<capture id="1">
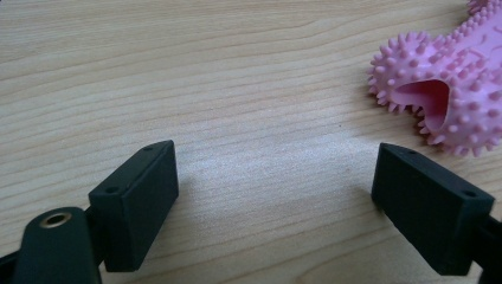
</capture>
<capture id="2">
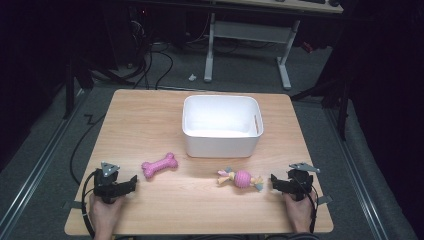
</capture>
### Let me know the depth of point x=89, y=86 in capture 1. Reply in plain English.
Point x=89, y=86 in capture 1 has a depth from the camera of 0.126m.

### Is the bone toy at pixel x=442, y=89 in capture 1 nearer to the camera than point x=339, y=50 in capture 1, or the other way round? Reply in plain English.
Measured from the camera, the closer of point x=339, y=50 in capture 1 and the bone toy at pixel x=442, y=89 in capture 1 is the bone toy at pixel x=442, y=89 in capture 1.

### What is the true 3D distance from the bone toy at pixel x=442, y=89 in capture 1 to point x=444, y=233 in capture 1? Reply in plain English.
The bone toy at pixel x=442, y=89 in capture 1 and point x=444, y=233 in capture 1 sit about 0.069m from each other.

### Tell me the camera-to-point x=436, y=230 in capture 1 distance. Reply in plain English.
The depth of point x=436, y=230 in capture 1 is 0.065m.

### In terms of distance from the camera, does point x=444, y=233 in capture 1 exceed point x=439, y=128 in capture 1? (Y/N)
N

